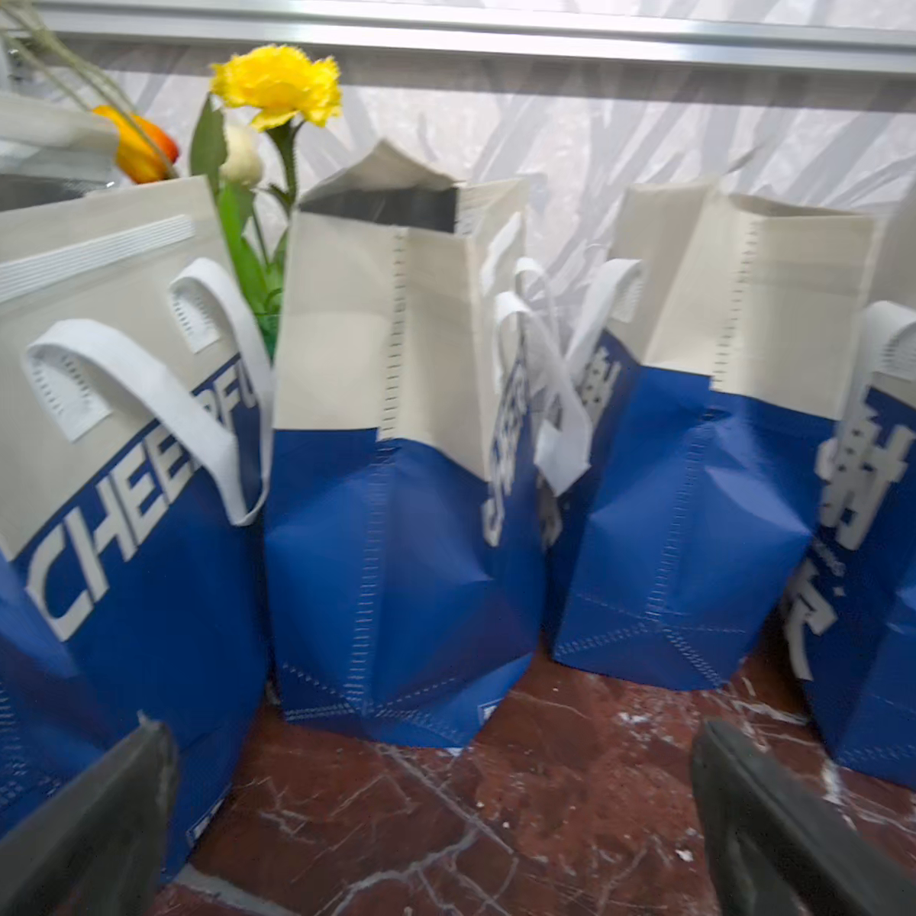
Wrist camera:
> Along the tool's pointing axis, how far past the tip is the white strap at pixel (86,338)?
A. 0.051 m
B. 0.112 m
B
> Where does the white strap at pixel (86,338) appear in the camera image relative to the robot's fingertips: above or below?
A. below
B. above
B
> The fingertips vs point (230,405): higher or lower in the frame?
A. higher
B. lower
B
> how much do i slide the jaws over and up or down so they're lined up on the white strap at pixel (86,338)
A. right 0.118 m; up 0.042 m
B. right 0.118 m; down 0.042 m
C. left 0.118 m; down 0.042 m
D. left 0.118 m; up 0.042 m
D
